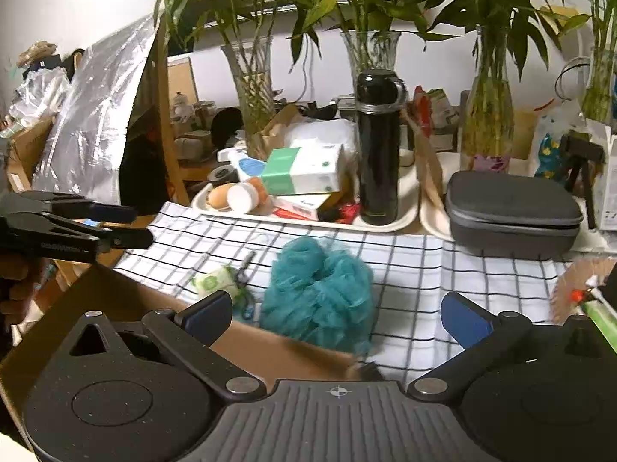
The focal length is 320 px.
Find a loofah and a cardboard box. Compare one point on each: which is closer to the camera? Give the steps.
Loofah: at (317, 296), depth ≈ 30.3 cm
Cardboard box: at (274, 347), depth ≈ 17.4 cm
Comparison: 17.4 < 30.3
Closer: cardboard box
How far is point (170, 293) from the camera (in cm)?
41.6
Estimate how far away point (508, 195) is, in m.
0.422
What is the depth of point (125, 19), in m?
1.034
